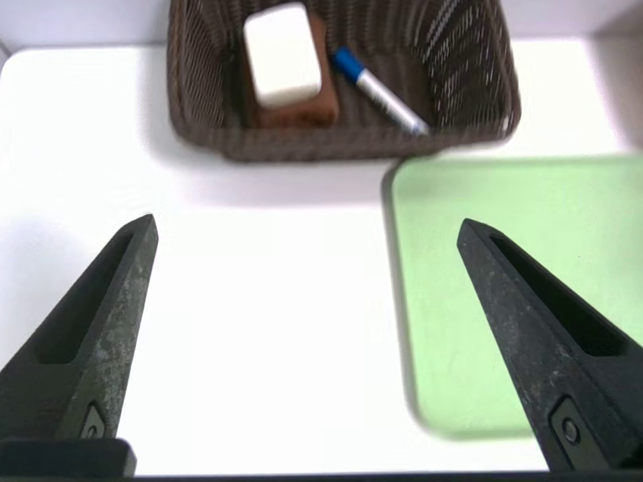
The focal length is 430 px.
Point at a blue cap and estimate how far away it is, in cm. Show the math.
Position in the image: (345, 61)
Endpoints: (336, 52), (359, 75)
Size in pixels = sqrt((359 - 336)^2 + (75 - 52)^2) = 33 px
Physical size ≈ 3.7 cm
Depth = focal length * physical size / size in pixels = 430 * 3.7 / 33 = 48.2 cm
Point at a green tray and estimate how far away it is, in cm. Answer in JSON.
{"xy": [604, 216], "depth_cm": 43.2}
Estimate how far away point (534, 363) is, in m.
0.092
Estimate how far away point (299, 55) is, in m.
0.393
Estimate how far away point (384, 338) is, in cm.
39.8
